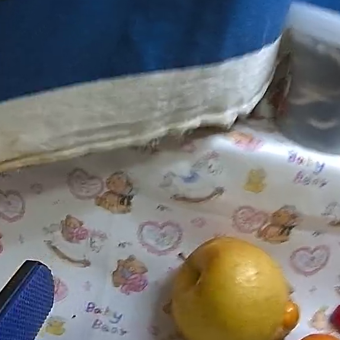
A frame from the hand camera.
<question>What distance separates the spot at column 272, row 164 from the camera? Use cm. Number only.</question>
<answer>26.1</answer>
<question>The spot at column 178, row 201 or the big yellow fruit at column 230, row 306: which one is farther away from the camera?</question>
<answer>spot at column 178, row 201</answer>
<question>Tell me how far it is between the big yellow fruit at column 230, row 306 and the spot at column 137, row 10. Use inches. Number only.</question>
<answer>7.4</answer>
